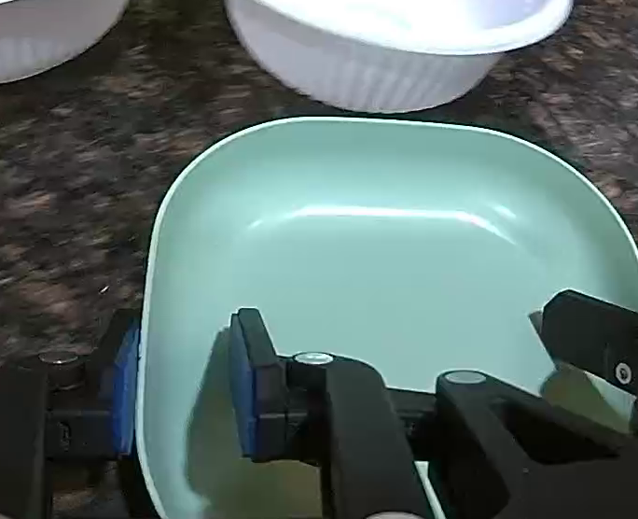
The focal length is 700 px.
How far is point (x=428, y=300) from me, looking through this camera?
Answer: 7.6 in
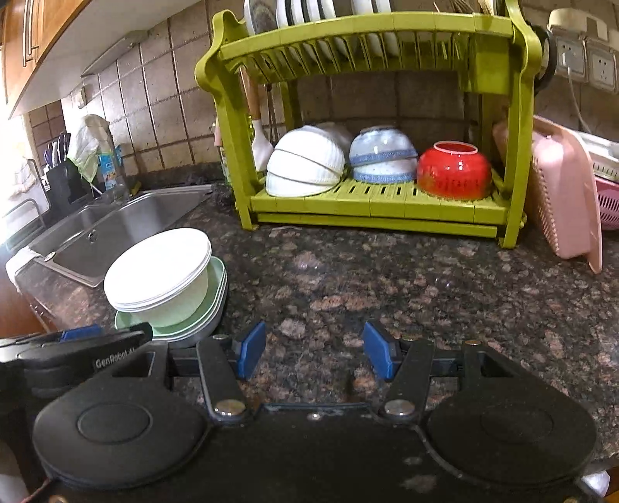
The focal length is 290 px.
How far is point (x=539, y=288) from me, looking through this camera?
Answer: 10.9 in
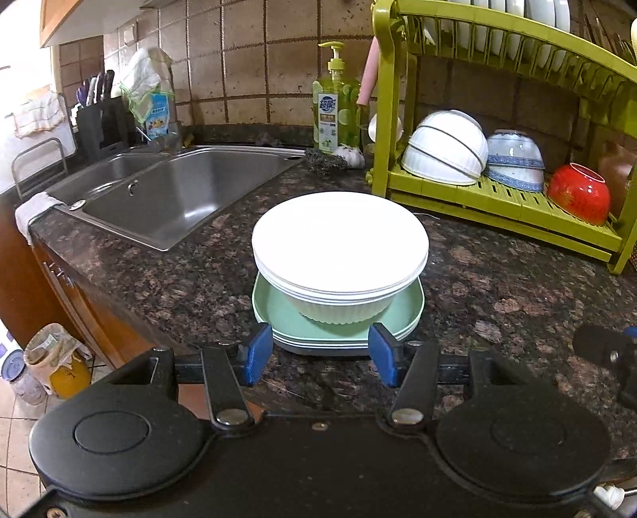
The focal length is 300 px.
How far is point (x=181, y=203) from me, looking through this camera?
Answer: 32.1 in
